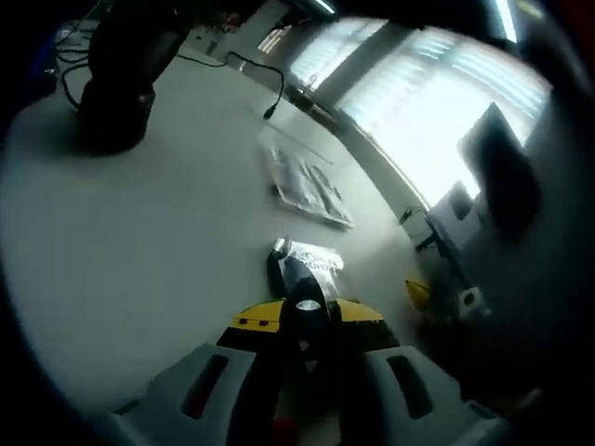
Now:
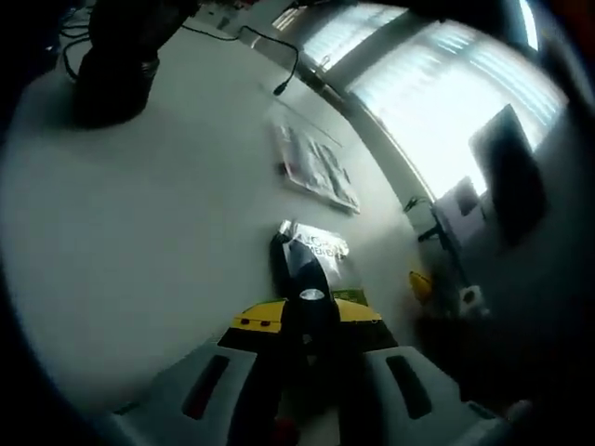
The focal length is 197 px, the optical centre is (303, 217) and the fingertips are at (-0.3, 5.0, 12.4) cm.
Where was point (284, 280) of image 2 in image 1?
[281, 293]
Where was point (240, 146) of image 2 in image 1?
[233, 171]
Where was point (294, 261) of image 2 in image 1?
[289, 276]
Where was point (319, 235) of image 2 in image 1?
[313, 251]
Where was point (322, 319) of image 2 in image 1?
[319, 325]
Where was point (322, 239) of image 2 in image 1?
[316, 254]
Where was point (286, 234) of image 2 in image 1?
[281, 251]
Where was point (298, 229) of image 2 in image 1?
[293, 246]
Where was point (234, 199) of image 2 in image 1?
[230, 221]
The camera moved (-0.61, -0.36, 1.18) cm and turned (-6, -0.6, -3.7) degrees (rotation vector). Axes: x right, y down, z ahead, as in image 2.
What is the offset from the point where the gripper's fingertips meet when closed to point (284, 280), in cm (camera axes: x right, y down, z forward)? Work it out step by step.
In image 1: (281, 293)
Lens distortion: too large to triangulate
Estimated depth: about 14.4 cm
Right of the camera: about -1.4 cm
Down from the camera: about 4.8 cm
Offset = (right, down, depth) - fingertips = (-1.4, 4.8, 14.4) - (-0.3, 5.0, 12.4) = (-1.1, -0.2, 2.0) cm
Between the fingers? no
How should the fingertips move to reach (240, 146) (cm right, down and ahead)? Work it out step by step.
In image 1: (233, 171)
Lens distortion: small
Without the rotation = (233, 171) rotated by (6, 0.6, 3.7) degrees = (237, 144)
Shift in x = 237 - 240 = -3 px, too small to triangulate
Estimated depth: about 22.7 cm
Right of the camera: about -7.9 cm
Down from the camera: about -8.9 cm
Offset = (right, down, depth) - fingertips = (-7.9, -8.9, 22.7) - (-0.3, 5.0, 12.4) = (-7.6, -13.9, 10.3) cm
Between the fingers? no
